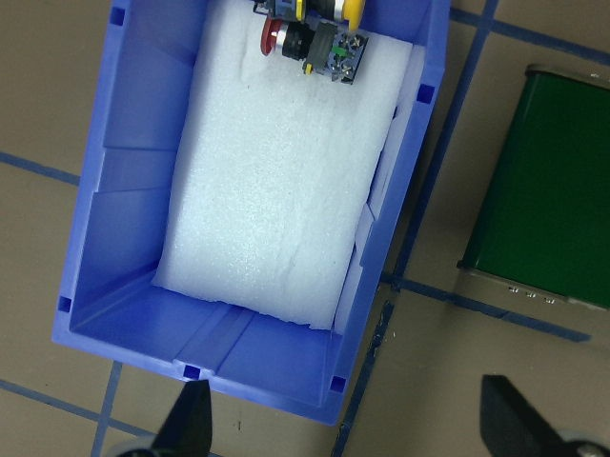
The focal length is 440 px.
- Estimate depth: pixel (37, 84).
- It's 415 millimeters away.
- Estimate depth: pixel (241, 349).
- It's 344 millimeters away.
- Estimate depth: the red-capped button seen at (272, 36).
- It's 333 millimeters away.
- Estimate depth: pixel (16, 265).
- It's 447 millimeters away.
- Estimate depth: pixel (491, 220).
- It's 329 millimeters away.
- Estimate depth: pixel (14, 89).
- It's 418 millimeters away.
